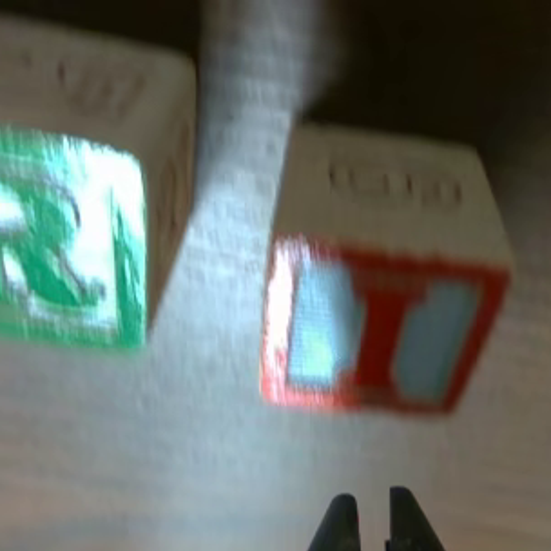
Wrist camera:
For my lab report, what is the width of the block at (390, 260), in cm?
2.8
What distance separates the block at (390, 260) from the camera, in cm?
6.8
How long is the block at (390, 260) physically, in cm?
4.1
